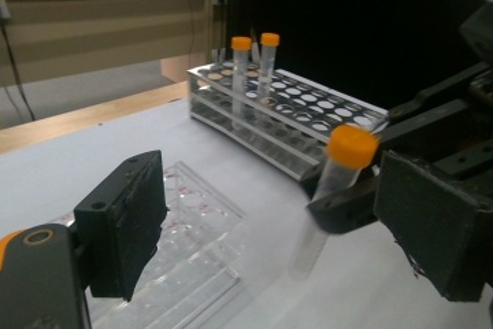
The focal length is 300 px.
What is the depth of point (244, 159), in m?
0.370
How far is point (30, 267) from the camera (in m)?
0.055
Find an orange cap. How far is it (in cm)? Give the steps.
Position in the image: (351, 147)
Endpoints: (330, 136), (373, 157)
Apparent size = sqrt((373 - 330)^2 + (157 - 136)^2) = 48 px
Physical size ≈ 2.1 cm
Distance = focal length * physical size / apparent size = 300 * 2.1 / 48 = 13.1 cm
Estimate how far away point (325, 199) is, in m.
0.147
